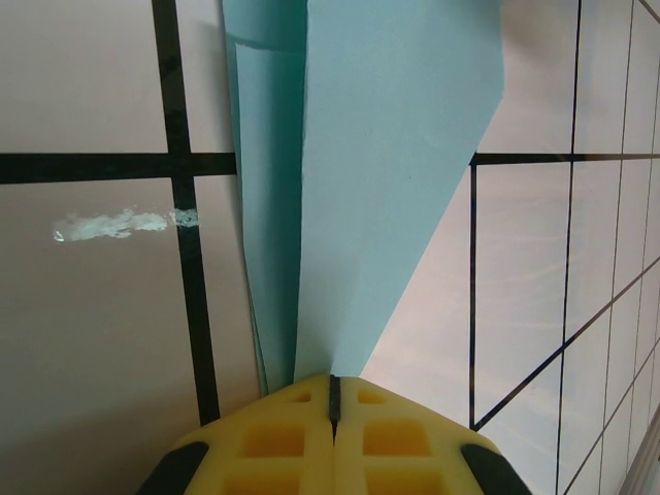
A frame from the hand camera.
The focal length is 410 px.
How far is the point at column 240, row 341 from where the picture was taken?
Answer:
Approx. 8.0 centimetres.
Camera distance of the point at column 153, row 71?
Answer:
Approx. 6.4 centimetres.
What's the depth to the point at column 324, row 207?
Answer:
Approx. 8.9 centimetres.
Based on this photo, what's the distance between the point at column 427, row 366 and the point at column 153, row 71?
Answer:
Approx. 10.8 centimetres.
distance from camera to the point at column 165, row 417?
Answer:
Approx. 7.1 centimetres.
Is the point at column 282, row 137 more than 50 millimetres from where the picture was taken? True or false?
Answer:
True.
